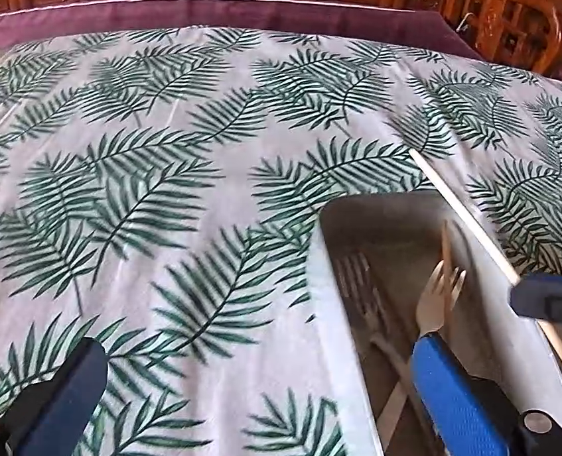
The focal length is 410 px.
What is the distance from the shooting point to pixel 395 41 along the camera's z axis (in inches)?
35.13

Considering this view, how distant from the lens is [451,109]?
0.468m

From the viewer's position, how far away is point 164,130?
37.4 centimetres

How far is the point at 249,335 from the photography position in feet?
0.797

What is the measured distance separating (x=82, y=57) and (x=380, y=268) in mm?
472

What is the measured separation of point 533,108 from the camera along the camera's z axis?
0.522 meters

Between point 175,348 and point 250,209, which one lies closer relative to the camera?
point 175,348

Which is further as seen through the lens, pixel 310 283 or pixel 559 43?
pixel 559 43

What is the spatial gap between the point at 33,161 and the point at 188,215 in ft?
0.564

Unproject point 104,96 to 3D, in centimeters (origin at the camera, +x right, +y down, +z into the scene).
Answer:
(-19.6, -14.8, 40.9)

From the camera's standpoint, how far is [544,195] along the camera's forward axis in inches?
14.74

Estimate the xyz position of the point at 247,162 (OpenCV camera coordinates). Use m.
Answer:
(-0.029, -0.057, 0.352)

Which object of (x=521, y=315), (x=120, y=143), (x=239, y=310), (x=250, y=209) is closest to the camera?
(x=521, y=315)

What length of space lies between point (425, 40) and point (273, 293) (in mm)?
928

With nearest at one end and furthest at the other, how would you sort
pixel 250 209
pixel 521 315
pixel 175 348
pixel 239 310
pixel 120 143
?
pixel 521 315
pixel 175 348
pixel 239 310
pixel 250 209
pixel 120 143

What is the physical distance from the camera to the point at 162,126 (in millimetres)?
377

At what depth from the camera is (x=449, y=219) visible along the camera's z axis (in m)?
0.274

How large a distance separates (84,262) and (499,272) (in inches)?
11.11

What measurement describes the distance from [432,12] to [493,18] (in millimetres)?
274

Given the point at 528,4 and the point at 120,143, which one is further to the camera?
the point at 528,4

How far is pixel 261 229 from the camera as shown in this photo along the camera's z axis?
30.2 cm

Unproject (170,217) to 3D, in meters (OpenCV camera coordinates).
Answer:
(-0.083, -0.008, 0.300)

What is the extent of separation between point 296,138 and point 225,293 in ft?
0.601
